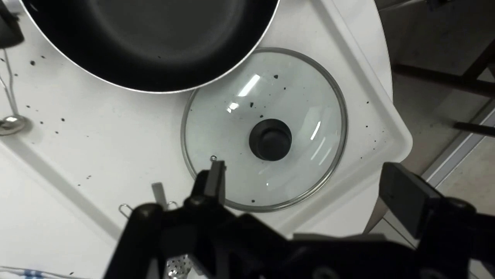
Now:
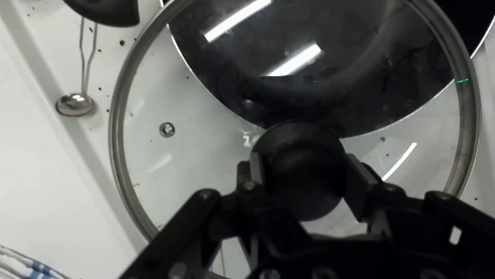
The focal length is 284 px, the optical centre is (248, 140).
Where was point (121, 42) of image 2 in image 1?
[32, 63]
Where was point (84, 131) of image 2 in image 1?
[27, 145]
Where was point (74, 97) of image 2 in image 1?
[7, 119]
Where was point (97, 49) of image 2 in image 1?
[14, 74]
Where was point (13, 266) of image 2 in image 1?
[7, 277]
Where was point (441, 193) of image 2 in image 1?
on the gripper
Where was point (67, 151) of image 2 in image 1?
[18, 167]
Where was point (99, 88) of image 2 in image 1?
[27, 106]
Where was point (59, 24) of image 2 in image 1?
out of view
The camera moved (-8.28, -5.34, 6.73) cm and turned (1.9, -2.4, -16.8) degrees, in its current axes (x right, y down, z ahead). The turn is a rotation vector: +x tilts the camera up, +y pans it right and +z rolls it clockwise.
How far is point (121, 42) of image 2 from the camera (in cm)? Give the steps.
In image 1: (32, 63)
Lens distortion: small
Corrected for the turn = (32, 63) rotated by (-1.9, 2.4, 16.8) degrees = (81, 20)
Disparity in x = 81 − 121 = -40 px
Pixels from centre = 81 − 248 = -167 px
Depth = (focal length × move right − pixels from centre × move ahead) ÷ disparity = (284 × (-8.28) − (-167) × 6.73) ÷ (-40) = (-2351.52 − (-1123.91)) ÷ (-40) = -1227.61 ÷ (-40) = 30.7 cm
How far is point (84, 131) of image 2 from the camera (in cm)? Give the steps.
In image 1: (27, 145)
Lens distortion: small
Corrected for the turn = (27, 145) rotated by (-1.9, 2.4, 16.8) degrees = (52, 94)
Disparity in y = 94 − 131 = -37 px
Pixels from centre = 94 − 140 = -46 px
Depth = (focal length × move down − pixels from centre × move ahead) ÷ disparity = (284 × (-5.34) − (-46) × 6.73) ÷ (-37) = (-1516.56 − (-309.58)) ÷ (-37) = -1206.98 ÷ (-37) = 32.6 cm
